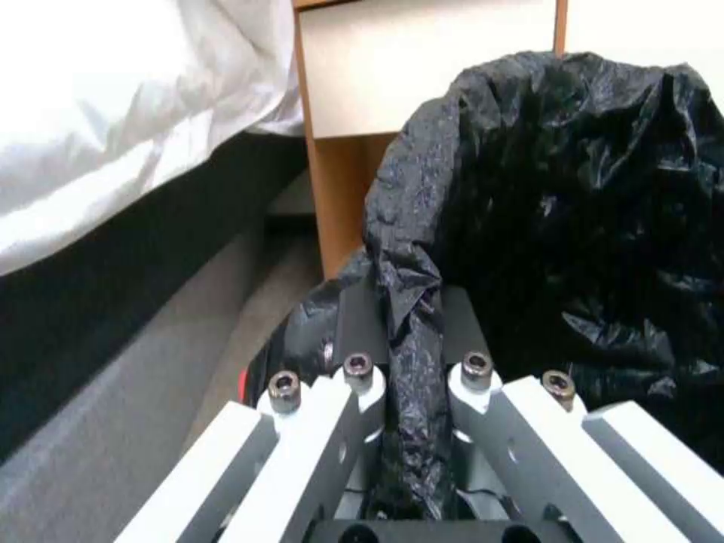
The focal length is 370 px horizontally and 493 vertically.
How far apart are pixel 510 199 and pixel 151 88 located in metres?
0.33

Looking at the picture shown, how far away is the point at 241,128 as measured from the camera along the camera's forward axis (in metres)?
0.48

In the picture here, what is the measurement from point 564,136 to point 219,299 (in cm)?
63.3

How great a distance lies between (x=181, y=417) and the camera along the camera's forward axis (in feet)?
1.76

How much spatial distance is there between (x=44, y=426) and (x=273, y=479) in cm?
38.6

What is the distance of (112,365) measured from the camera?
1.306 feet

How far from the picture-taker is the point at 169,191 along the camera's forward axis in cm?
43.2

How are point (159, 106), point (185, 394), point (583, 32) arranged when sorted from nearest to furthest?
point (159, 106), point (583, 32), point (185, 394)

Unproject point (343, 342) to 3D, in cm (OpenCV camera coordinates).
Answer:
(-0.6, 1.5, 10.5)

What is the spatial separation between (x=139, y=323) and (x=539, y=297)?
425mm

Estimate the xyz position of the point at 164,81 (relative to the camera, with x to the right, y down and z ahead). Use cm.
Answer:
(-19.3, -14.0, 35.6)

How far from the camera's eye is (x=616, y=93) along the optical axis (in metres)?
0.16

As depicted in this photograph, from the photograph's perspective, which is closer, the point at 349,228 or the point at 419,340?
the point at 419,340

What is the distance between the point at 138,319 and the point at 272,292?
16.65 inches

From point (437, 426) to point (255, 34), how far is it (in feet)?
1.54

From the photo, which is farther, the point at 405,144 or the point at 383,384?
the point at 405,144

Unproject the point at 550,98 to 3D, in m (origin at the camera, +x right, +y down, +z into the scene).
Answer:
(0.080, -0.056, 0.157)

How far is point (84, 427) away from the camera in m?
0.36

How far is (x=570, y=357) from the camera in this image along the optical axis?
8.22 inches

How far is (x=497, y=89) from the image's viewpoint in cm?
14.5

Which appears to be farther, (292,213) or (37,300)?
(292,213)

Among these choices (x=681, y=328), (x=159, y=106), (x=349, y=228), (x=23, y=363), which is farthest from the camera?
(x=349, y=228)

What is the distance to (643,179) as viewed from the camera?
6.81 inches
